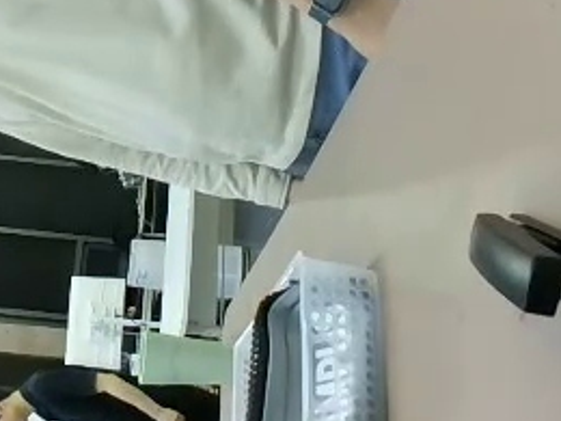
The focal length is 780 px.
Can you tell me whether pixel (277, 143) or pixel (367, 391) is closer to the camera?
pixel (367, 391)
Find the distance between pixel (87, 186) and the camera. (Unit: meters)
5.756 m
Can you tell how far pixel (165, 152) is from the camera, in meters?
1.042 m
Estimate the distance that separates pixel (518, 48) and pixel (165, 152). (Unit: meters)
0.644 m
